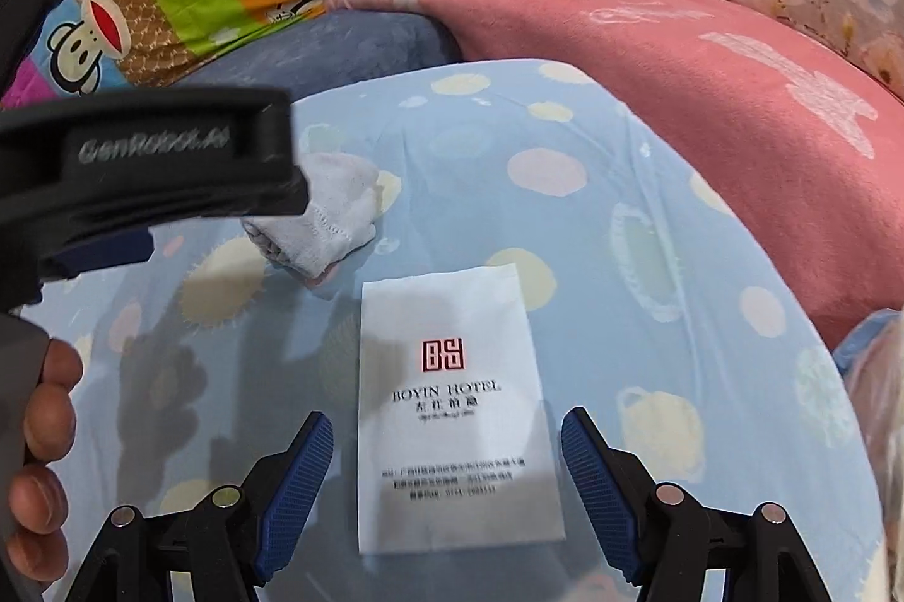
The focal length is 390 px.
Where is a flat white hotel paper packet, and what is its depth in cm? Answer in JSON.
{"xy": [454, 412], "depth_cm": 14.0}
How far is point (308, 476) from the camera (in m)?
0.09
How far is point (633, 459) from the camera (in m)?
0.09
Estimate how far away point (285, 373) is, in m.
0.16
